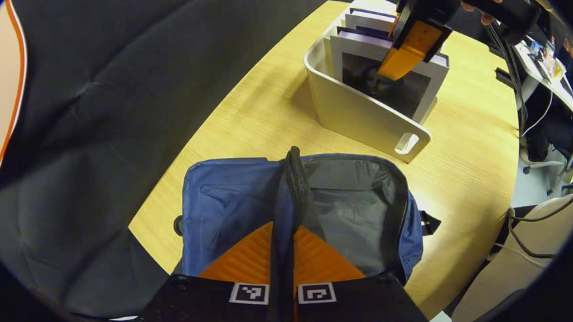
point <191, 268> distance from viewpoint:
31.3 cm
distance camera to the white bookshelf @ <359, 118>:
33.2 cm
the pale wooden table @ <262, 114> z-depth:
46.8 cm
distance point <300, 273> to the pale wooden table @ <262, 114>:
42.3 cm
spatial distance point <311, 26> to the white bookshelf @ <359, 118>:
44.3 cm
